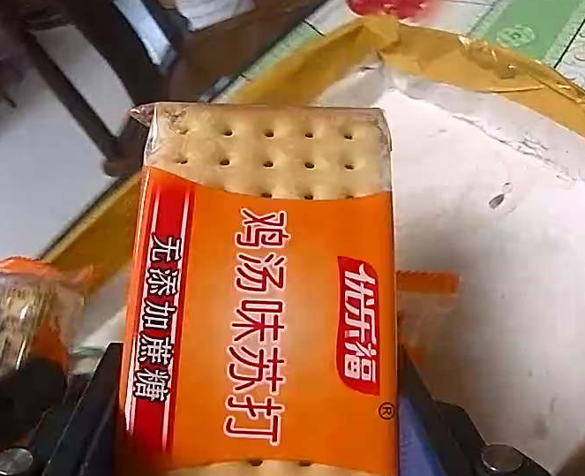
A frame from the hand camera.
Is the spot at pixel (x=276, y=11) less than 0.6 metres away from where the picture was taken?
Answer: No.
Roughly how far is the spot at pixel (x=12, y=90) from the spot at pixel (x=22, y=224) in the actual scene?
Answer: About 1.60 metres.
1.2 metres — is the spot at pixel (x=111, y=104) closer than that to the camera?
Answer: No.
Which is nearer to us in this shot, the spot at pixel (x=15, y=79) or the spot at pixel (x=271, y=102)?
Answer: The spot at pixel (x=271, y=102).
